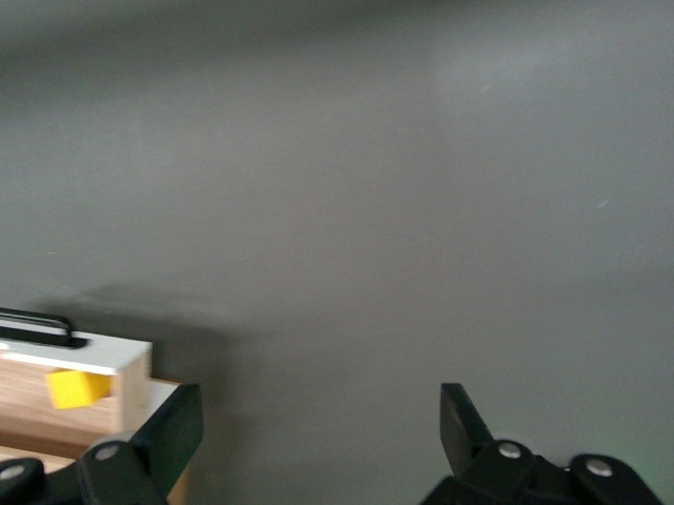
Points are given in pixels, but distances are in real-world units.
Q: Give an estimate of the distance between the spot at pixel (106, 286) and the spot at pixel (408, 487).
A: 60.3 centimeters
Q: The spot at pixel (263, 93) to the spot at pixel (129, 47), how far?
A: 20.1 centimeters
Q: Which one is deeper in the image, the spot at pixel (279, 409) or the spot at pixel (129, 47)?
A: the spot at pixel (279, 409)
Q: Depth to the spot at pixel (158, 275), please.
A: 63.9 centimeters
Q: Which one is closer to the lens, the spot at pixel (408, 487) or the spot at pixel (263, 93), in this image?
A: the spot at pixel (263, 93)
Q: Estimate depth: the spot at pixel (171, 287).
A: 64.2 centimeters
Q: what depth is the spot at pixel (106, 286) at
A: 64.9 centimeters
